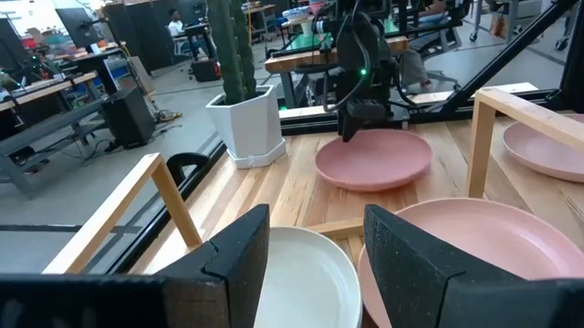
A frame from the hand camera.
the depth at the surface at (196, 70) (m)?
In this image, the depth of the surface at (196, 70) is roughly 5.16 m.
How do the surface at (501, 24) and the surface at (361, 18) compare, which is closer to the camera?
Measured from the camera, the closer of the surface at (501, 24) and the surface at (361, 18) is the surface at (361, 18).
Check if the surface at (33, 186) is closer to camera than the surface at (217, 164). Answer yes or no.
no
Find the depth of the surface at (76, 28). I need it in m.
The estimated depth of the surface at (76, 28) from the camera is 3.48 m.
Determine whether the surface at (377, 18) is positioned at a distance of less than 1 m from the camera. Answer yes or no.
yes
